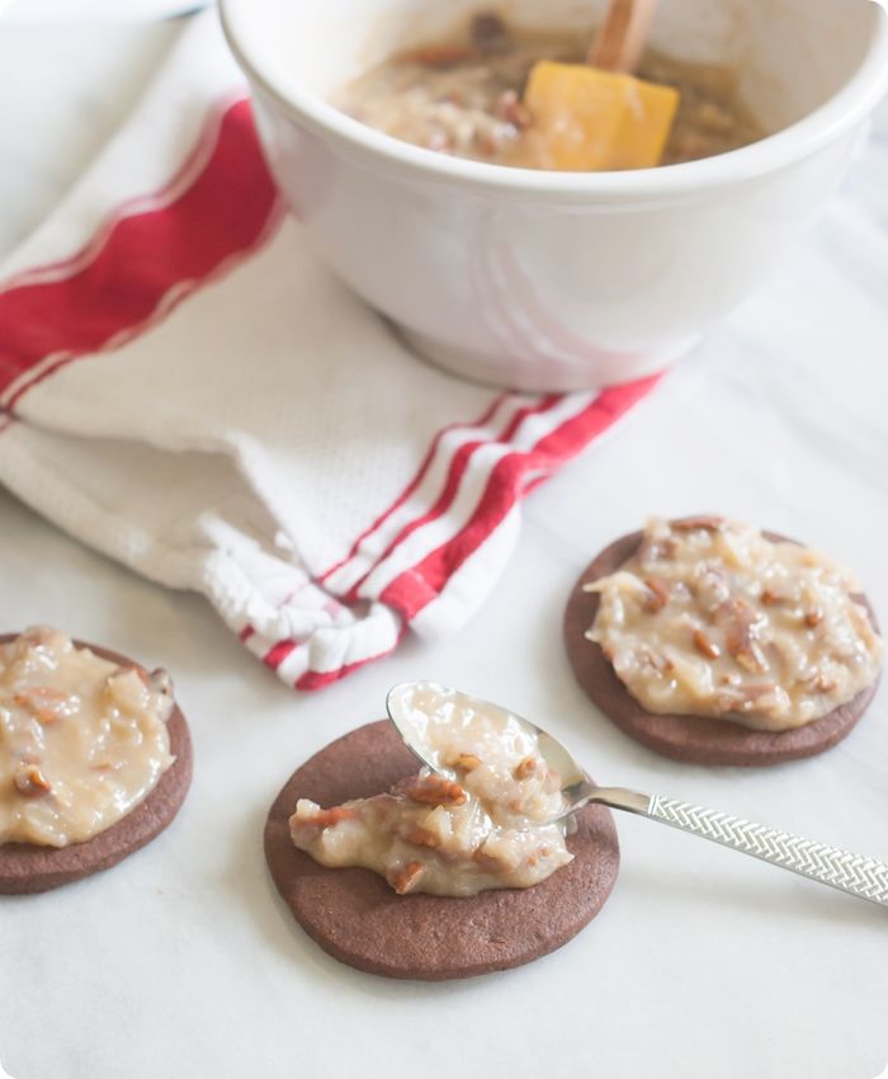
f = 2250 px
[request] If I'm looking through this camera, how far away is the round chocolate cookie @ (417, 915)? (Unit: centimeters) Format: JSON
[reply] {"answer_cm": 47.0}
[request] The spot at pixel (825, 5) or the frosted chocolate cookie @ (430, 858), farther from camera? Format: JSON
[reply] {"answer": "spot at pixel (825, 5)"}
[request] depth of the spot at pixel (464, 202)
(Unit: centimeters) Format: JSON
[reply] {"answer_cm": 50.1}
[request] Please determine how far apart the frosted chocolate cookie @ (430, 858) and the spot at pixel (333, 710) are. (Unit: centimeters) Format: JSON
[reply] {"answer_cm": 5.9}
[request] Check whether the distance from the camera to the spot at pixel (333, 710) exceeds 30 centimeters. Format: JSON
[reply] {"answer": true}
